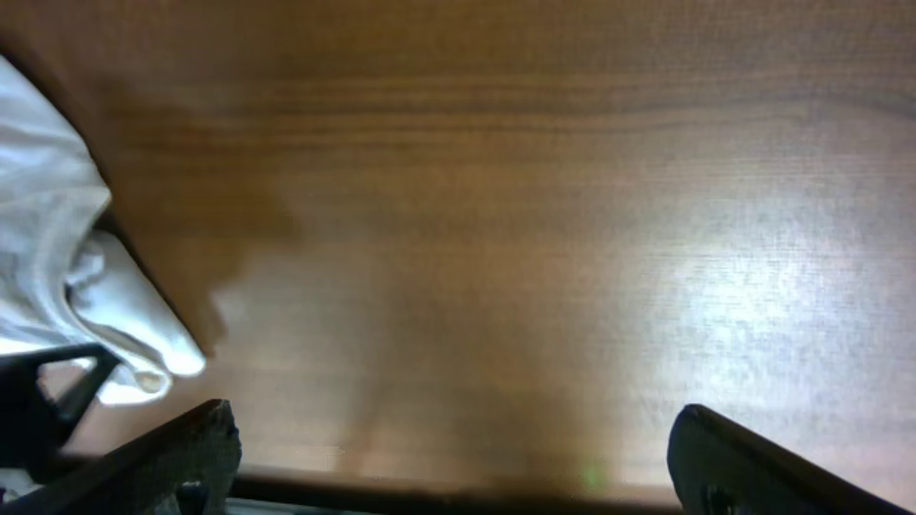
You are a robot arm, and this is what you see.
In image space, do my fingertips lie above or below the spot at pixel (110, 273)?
In the frame, the fingertips are below the spot at pixel (110, 273).
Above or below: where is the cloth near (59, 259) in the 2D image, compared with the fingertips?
In the 2D image, the cloth near (59, 259) is above the fingertips.
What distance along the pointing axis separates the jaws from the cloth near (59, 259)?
7.6 inches forward.
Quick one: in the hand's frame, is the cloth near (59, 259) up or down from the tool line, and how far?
Go 2.1 inches down.
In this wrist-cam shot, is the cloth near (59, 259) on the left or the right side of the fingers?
The cloth near (59, 259)? left.
